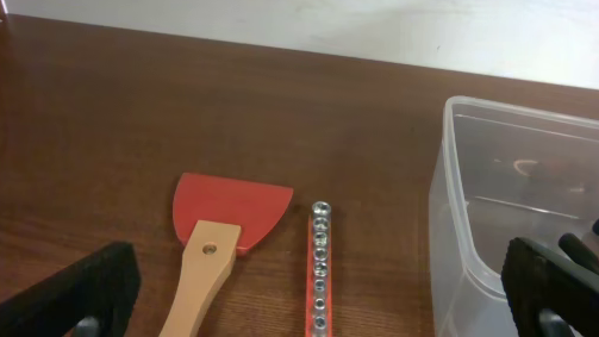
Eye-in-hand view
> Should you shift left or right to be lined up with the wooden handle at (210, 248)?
left
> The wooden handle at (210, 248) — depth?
The depth is 10.8 inches.
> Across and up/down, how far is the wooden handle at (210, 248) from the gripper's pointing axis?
You'd move 3.2 inches left and 5.1 inches down.
